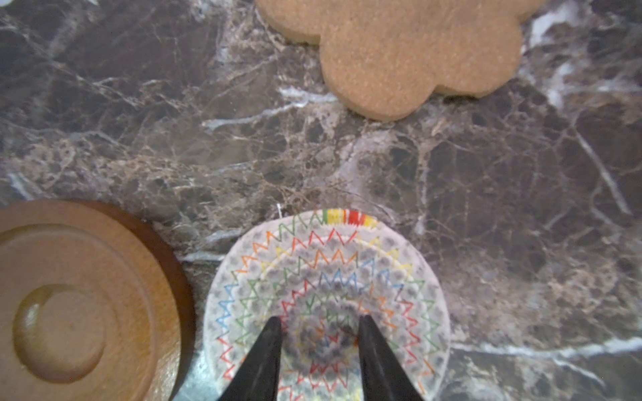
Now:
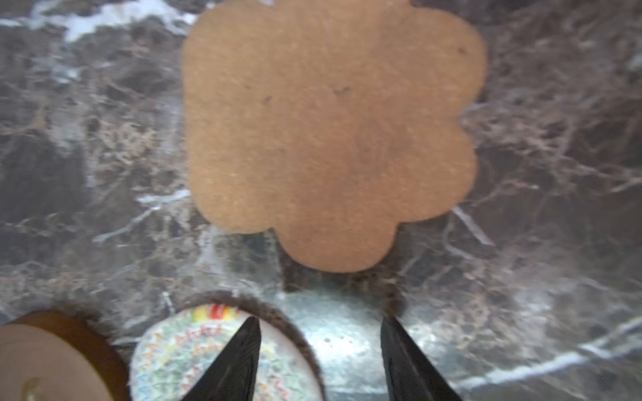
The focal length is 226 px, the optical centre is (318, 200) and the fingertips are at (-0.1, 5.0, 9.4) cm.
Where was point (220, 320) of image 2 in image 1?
[359, 226]
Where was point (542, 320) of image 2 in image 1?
out of view
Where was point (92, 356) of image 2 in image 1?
[160, 257]
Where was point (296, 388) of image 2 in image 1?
[429, 317]
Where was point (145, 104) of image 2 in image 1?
out of view
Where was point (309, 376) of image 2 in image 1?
[446, 305]
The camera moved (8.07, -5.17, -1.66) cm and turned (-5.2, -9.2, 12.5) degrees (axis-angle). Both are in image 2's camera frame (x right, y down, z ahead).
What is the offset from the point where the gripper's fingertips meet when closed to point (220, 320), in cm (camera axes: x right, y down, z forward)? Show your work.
Same point in image 1: (359, 226)
Lens distortion: small
Without the rotation = (359, 226) rotated by (5.2, 9.2, -12.5) degrees = (400, 192)
Parallax in x = 400 - 220 = 180 px
Pixels from centre = 400 - 318 = 82 px
Depth = (focal length * move right - pixels from centre * move ahead) / parallax = (226 * 8.07 - 82 * (-1.66)) / 180 = (1823.82 - (-136.12)) / 180 = 1959.94 / 180 = 10.9 cm
Right of the camera ≈ -4.7 cm
Down from the camera ≈ 5.4 cm
Offset = (right, down, depth) - fingertips = (-4.7, 5.4, 10.9) - (-0.1, 5.0, 9.4) = (-4.6, 0.4, 1.5) cm
Between the fingers? maybe
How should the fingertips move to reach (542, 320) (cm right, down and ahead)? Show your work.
Same point in image 1: out of view, so can't triangulate
Estimated depth ≈ 9.4 cm
Right of the camera ≈ 9.4 cm
Down from the camera ≈ 4.7 cm
Offset = (right, down, depth) - fingertips = (9.4, 4.7, 9.4) - (-0.1, 5.0, 9.4) = (9.5, -0.3, 0.0) cm
Between the fingers? no
